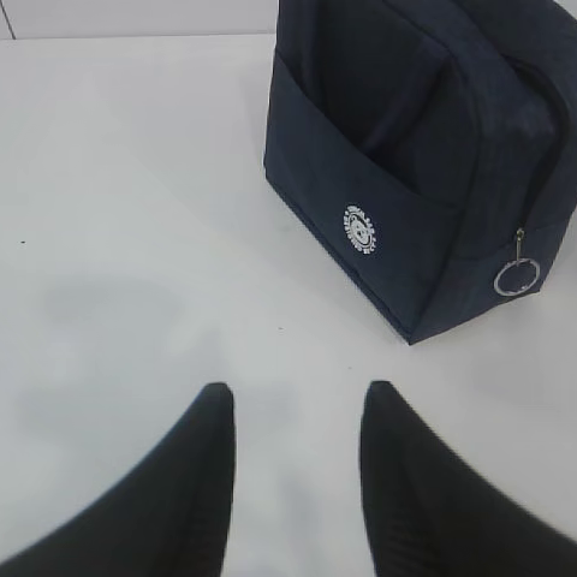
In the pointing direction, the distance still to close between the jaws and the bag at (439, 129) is 20.7 cm.
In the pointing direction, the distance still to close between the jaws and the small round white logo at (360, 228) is 27.0 cm.
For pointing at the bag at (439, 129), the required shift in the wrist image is up.
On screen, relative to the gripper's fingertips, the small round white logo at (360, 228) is higher.
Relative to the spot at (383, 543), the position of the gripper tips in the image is higher.
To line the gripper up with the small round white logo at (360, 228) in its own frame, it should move 4.4 cm to the right and 4.2 cm down.
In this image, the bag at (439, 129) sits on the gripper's right.
